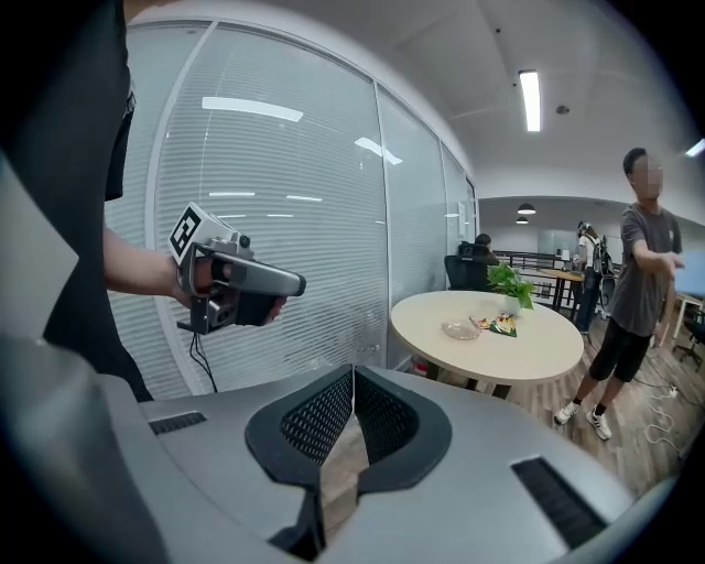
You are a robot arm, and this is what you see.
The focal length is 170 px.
Say the depth of the spot at pixel (269, 360). (in centimeters) Tell me briefly. -> Close to 60.0 cm.
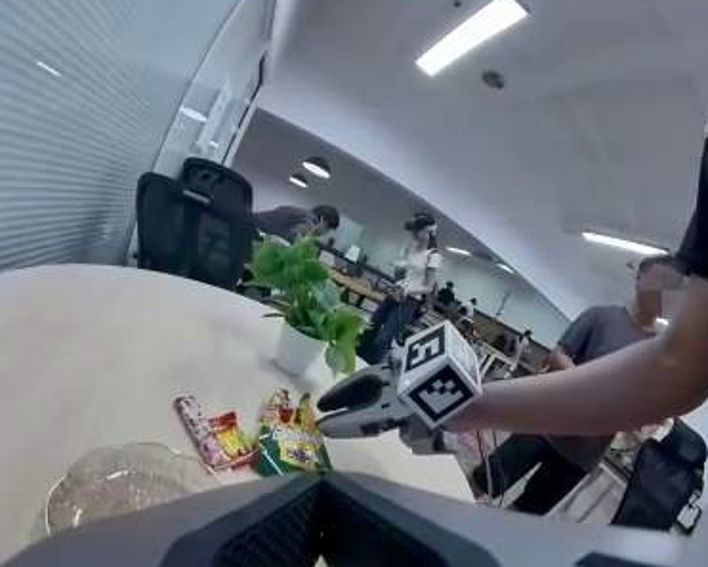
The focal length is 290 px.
Say the depth of the spot at pixel (327, 142). (in centimeters) Tell me briefly. -> Close to 349.6 cm.
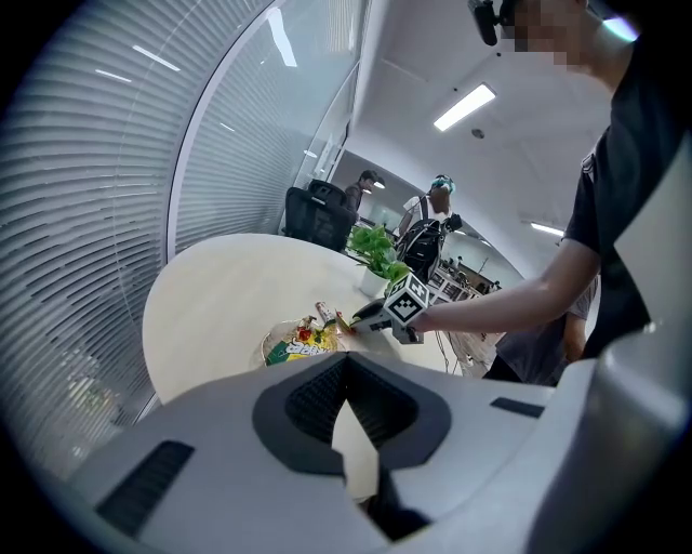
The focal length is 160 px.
Say the depth of the spot at pixel (342, 424). (in centimeters) Tell me briefly. -> Close to 19.9 cm.
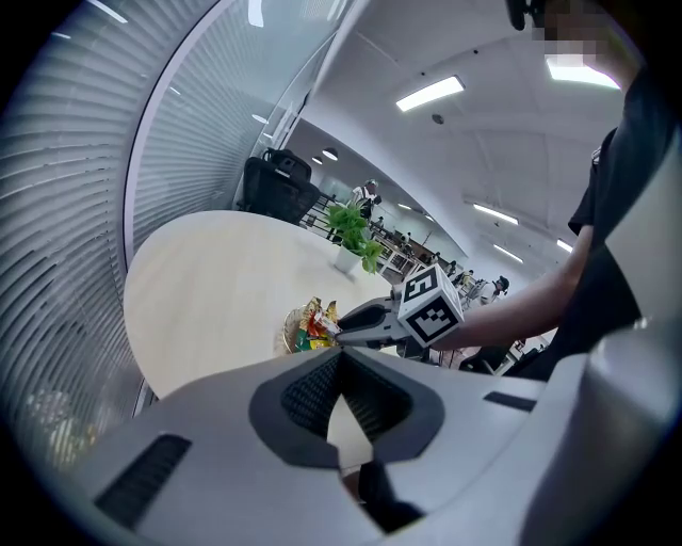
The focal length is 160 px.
Say the depth of the spot at pixel (426, 237). (in centimeters) Tell me briefly. -> Close to 465.9 cm.
